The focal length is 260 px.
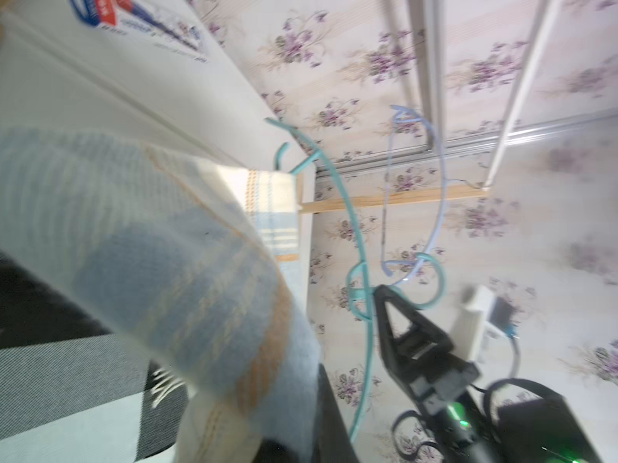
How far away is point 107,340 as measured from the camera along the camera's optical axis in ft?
0.979

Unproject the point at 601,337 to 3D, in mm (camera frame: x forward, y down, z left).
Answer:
(572, 216, -636)

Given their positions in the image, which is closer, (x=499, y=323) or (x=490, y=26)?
(x=499, y=323)

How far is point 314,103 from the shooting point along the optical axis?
0.685 m

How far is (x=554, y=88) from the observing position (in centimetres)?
59.8

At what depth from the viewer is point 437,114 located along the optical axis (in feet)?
2.107

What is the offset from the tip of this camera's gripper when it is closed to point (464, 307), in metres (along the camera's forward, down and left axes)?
(0.196, 0.030, -0.173)

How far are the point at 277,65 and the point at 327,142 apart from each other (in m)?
0.294

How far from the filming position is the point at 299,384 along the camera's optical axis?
0.262 feet

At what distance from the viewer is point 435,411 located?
24.0 cm

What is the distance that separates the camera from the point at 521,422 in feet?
0.795

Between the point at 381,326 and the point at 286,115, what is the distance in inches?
24.30

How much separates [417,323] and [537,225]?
62.0 cm

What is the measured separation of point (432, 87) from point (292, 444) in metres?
0.663

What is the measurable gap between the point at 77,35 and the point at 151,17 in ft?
0.361

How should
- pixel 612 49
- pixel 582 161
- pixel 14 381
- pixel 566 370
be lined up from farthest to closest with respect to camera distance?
1. pixel 582 161
2. pixel 566 370
3. pixel 612 49
4. pixel 14 381

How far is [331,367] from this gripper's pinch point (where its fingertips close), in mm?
768

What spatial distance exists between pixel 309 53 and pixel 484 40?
0.348 meters

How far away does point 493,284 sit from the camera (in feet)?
2.226

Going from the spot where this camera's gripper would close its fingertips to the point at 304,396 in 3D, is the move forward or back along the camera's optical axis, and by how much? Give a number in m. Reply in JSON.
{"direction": "back", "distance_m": 0.020}

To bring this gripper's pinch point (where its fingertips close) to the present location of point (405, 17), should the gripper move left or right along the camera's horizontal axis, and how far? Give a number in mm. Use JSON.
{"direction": "right", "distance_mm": 181}

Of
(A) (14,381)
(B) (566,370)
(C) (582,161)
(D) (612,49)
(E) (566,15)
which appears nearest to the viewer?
(A) (14,381)

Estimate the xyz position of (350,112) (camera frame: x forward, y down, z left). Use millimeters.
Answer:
(711, -306, -113)

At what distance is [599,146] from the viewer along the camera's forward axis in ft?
2.152

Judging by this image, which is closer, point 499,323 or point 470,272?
point 499,323

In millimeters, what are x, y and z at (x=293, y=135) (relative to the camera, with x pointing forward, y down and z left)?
(771, -267, 46)
